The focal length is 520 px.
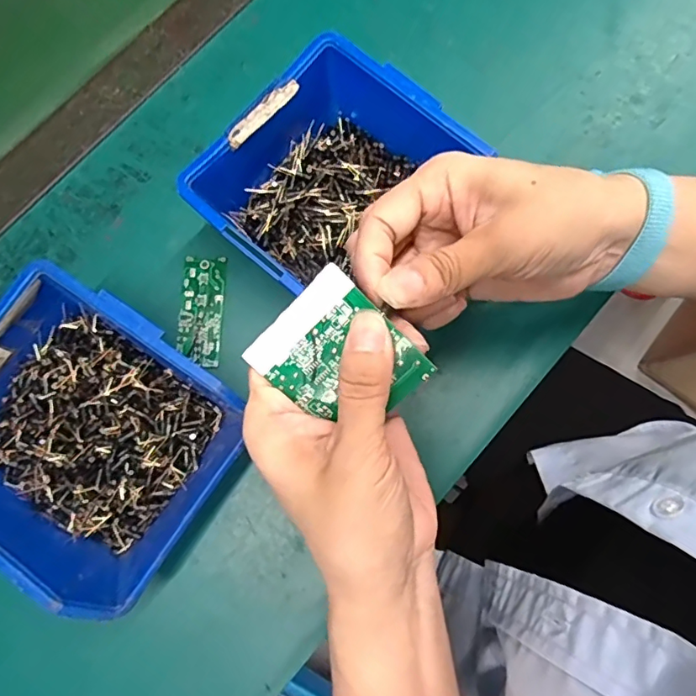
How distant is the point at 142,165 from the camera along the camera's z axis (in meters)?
0.330

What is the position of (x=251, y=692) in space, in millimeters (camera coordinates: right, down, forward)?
(-60, 216, 327)

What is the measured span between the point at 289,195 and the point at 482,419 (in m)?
0.170

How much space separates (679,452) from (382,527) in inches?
5.80

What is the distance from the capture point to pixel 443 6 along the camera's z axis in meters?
0.350

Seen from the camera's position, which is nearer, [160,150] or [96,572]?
[96,572]

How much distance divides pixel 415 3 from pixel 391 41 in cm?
3.2

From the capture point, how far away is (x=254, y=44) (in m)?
0.343

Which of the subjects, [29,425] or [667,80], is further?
[667,80]

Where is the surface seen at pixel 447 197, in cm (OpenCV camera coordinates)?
(4.0, -6.1, 21.0)

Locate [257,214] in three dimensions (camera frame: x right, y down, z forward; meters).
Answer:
(-0.051, -0.076, 0.295)

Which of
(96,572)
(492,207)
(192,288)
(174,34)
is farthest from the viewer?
(174,34)

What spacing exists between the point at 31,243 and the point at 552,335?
12.62 inches

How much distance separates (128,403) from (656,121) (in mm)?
355

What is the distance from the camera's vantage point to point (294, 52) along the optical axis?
1.127ft

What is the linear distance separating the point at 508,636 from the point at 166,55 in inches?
15.33

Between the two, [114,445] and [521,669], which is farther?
[114,445]

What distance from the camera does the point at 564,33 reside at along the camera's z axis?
13.36 inches

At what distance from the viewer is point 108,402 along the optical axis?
10.48 inches

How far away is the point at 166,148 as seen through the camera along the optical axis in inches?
13.05

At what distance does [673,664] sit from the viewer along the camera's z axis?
0.163 metres

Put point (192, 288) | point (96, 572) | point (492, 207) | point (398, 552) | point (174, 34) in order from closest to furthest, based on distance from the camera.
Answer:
point (398, 552), point (492, 207), point (96, 572), point (192, 288), point (174, 34)

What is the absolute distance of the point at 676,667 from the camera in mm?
161
